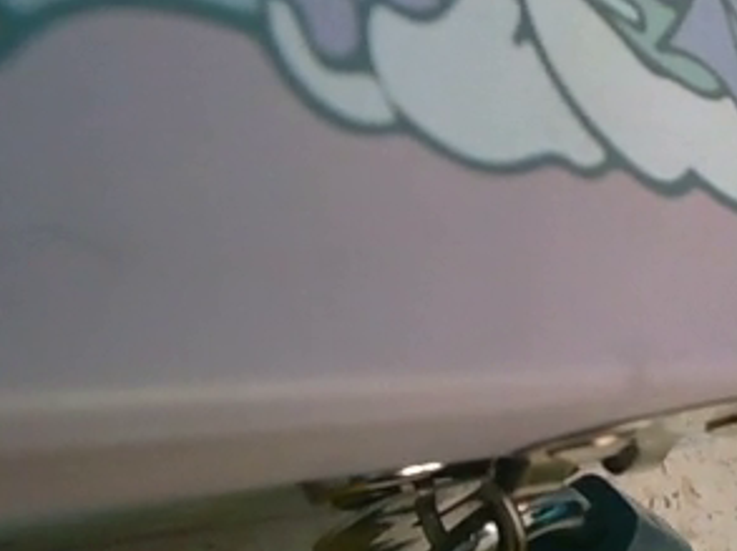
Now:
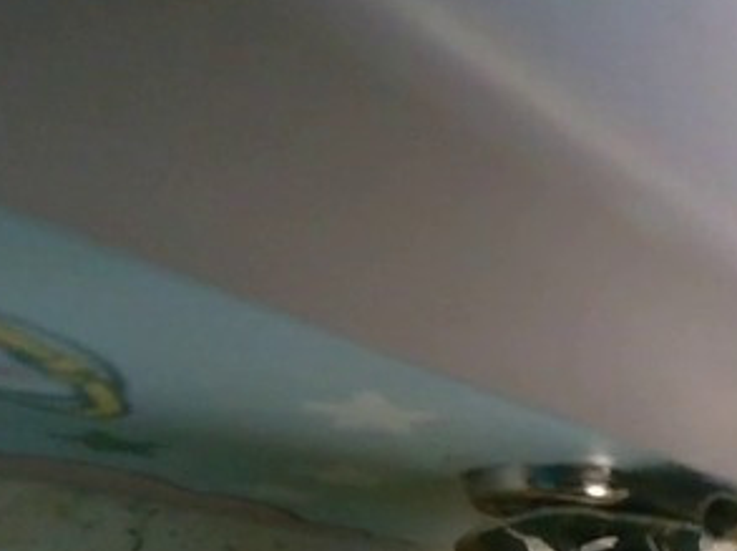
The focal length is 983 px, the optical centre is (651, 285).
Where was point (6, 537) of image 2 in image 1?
out of view
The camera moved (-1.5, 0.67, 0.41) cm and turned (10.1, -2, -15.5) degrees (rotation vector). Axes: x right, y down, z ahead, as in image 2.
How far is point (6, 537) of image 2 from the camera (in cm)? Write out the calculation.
Match in image 1: out of view, so can't triangulate
Depth ≈ 7.5 cm
